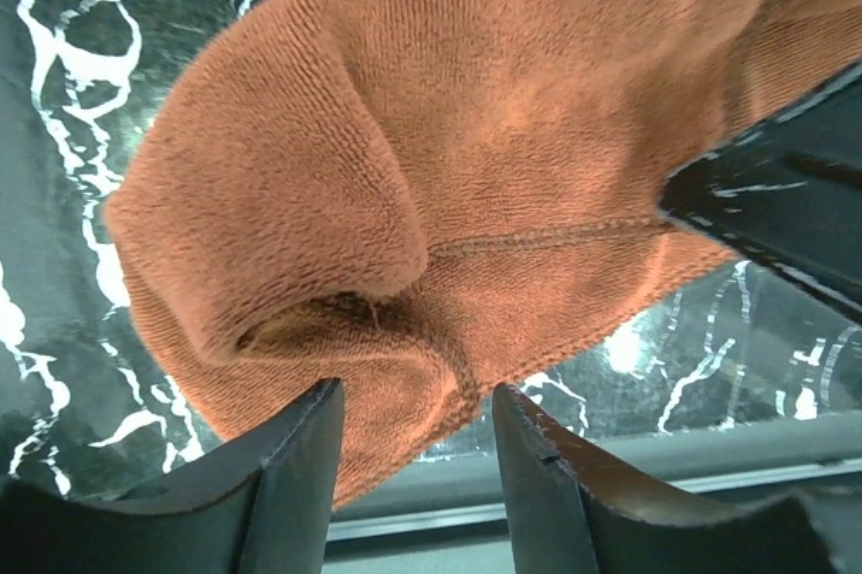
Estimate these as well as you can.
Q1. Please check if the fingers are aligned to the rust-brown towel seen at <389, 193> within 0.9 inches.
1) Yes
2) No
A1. 2)

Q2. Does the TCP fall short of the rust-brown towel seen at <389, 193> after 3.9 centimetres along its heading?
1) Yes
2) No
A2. 2)

